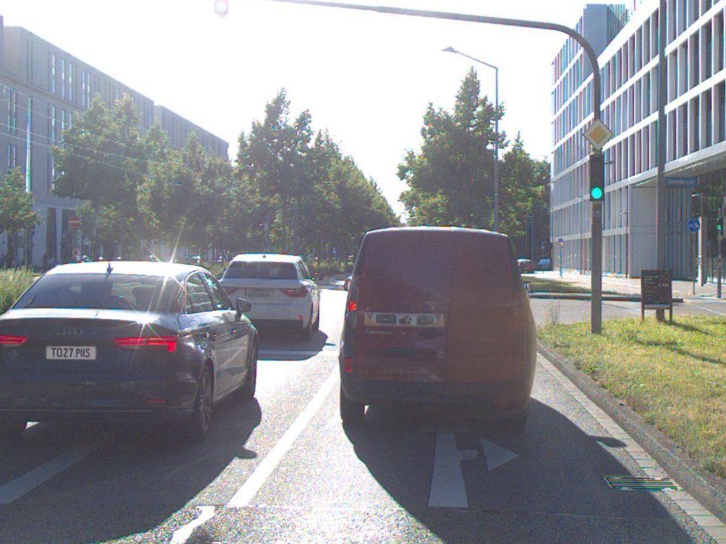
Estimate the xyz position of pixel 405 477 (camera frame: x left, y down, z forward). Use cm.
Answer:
(-31, 140, 790)

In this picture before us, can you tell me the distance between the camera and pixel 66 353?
8102 millimetres

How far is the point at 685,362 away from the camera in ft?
47.1

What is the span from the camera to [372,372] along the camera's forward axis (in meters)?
9.55

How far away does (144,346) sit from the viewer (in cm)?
834

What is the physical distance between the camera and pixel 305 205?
67.9m

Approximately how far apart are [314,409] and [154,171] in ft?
226

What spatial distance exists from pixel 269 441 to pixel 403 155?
189ft

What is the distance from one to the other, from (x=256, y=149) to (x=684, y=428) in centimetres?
5684

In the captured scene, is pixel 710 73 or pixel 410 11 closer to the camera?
pixel 410 11

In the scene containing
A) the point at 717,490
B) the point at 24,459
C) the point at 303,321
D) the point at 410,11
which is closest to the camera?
the point at 717,490

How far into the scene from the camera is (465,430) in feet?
32.3

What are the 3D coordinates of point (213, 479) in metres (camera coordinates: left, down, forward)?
(1.03, 1.37, 7.80)

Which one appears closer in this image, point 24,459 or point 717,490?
point 717,490

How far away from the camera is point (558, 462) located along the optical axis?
27.5 feet

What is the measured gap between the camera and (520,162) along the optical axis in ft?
205

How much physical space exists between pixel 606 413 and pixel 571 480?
321 centimetres

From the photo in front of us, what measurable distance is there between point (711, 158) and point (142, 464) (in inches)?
2075

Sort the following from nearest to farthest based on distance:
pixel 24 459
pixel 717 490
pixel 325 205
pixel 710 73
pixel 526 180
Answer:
pixel 717 490, pixel 24 459, pixel 710 73, pixel 526 180, pixel 325 205

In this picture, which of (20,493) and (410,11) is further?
(410,11)

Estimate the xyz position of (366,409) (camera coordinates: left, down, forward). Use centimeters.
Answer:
(-4, 121, 1025)

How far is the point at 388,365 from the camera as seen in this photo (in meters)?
9.62

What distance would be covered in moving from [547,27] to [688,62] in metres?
43.8
